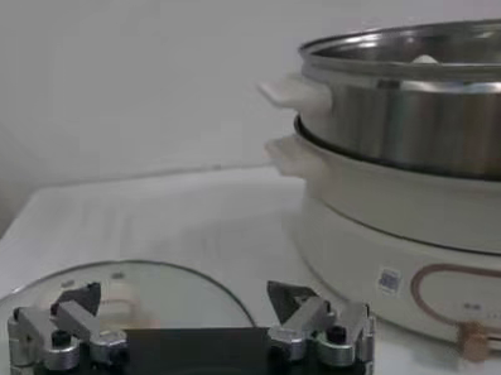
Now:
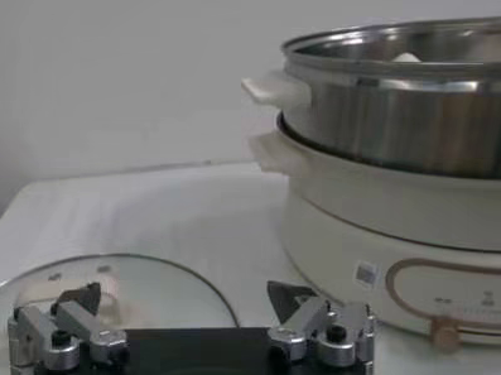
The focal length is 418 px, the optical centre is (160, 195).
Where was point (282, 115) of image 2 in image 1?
[299, 118]
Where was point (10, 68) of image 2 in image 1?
[21, 74]
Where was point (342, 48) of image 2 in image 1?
[360, 51]
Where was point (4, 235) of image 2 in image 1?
[16, 241]
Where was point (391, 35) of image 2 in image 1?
[409, 38]
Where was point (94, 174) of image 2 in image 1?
[104, 180]
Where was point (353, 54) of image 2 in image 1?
[371, 57]
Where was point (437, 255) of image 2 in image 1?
[464, 260]
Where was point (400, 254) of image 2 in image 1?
[426, 259]
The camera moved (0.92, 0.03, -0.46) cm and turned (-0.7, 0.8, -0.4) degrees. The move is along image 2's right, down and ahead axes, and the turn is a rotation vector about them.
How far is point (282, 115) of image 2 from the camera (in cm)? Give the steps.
In image 1: (299, 118)
Lens distortion: small
Without the rotation = (299, 118) rotated by (0.7, -0.8, 0.4) degrees = (293, 114)
Disparity in x = 293 − 282 = 11 px
Pixels from centre = 293 − 160 = 133 px
Depth = (focal length × move right − pixels from centre × move ahead) ÷ disparity = (418 × 0.92 − 133 × (-0.46)) ÷ 11 = (384.56 − (-61.18)) ÷ 11 = 445.74 ÷ 11 = 40.5 cm
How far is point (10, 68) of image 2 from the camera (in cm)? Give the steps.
In image 1: (21, 74)
Lens distortion: small
Without the rotation = (21, 74) rotated by (0.7, -0.8, 0.4) degrees = (15, 67)
Disparity in x = 15 − 10 = 5 px, too small to triangulate
Depth by eye ≈ 65.9 cm
